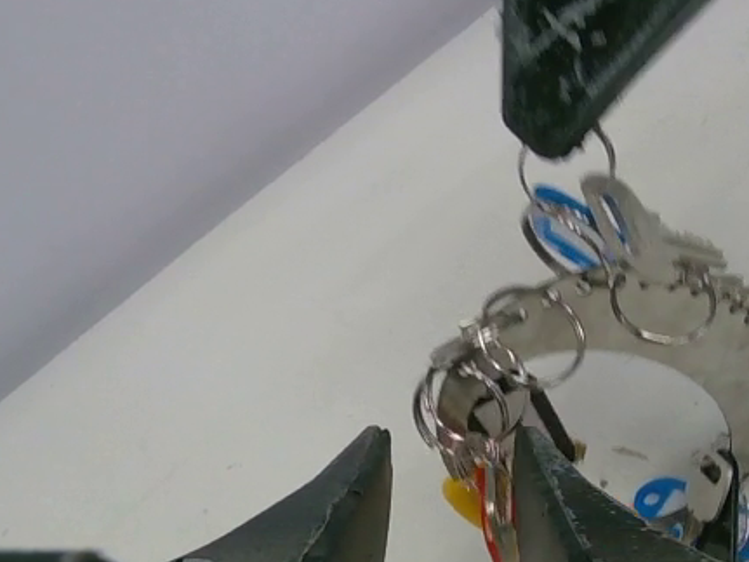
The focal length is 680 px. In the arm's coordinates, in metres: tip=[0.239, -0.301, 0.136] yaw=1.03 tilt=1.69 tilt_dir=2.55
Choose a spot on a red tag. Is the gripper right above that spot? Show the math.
Red tag: pixel (482, 475)
Spot straight below the gripper: (478, 475)
Gap right in the image: about -0.001 m
Gap up in the image: about 0.003 m
Image right, in the arm's axes = (cos(yaw), sin(yaw)) = (cos(1.03), sin(1.03)) = (0.515, 0.857)
Image up, in the arm's axes = (-sin(yaw), cos(yaw)) = (-0.857, 0.515)
Move = gap right * image right + gap up * image up = -0.001 * (0.515, 0.857) + 0.003 * (-0.857, 0.515) = (-0.003, 0.001) m
Goal = tip + move = (0.239, -0.301) + (-0.003, 0.001) = (0.236, -0.300) m
Length of the move = sqrt((-0.003)^2 + 0.001^2) = 0.003 m
Lined up (within 0.02 m)? 0.003 < 0.02, so yes
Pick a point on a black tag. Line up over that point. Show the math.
Black tag: pixel (595, 0)
Spot straight below the gripper: (478, 475)
Gap right in the image: about 0.054 m
Gap up in the image: about 0.025 m
Image right, in the arm's axes = (cos(yaw), sin(yaw)) = (cos(1.03), sin(1.03)) = (0.515, 0.857)
Image up, in the arm's axes = (-sin(yaw), cos(yaw)) = (-0.857, 0.515)
Move = gap right * image right + gap up * image up = 0.054 * (0.515, 0.857) + 0.025 * (-0.857, 0.515) = (0.006, 0.059) m
Goal = tip + move = (0.239, -0.301) + (0.006, 0.059) = (0.245, -0.242) m
Length of the move = sqrt(0.006^2 + 0.059^2) = 0.059 m
Lined up already (within 0.02 m)? 0.059 >= 0.02, so no
